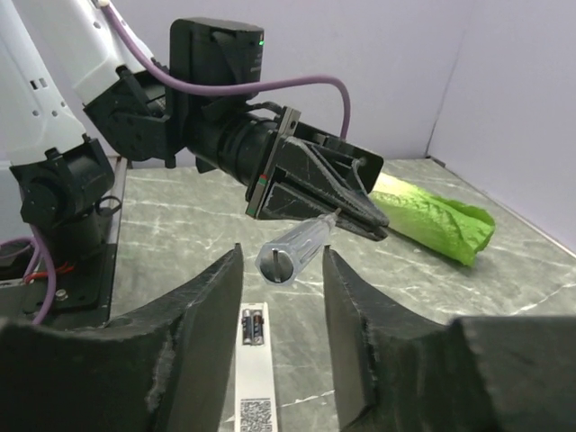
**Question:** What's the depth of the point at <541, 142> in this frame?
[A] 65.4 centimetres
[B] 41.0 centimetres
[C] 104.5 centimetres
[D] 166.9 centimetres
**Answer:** A

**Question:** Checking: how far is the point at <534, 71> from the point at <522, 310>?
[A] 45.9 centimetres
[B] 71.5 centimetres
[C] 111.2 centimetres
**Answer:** A

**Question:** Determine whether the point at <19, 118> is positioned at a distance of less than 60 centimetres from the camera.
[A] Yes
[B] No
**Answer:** A

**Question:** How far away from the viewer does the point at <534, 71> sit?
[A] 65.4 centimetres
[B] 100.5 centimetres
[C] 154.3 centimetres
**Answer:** A

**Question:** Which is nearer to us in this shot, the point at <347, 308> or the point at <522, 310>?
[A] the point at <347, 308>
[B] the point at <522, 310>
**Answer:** A

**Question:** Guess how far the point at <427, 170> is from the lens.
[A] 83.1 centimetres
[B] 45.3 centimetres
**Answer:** A

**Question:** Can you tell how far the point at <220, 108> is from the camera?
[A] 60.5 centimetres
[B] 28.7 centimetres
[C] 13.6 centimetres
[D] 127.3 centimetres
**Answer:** B

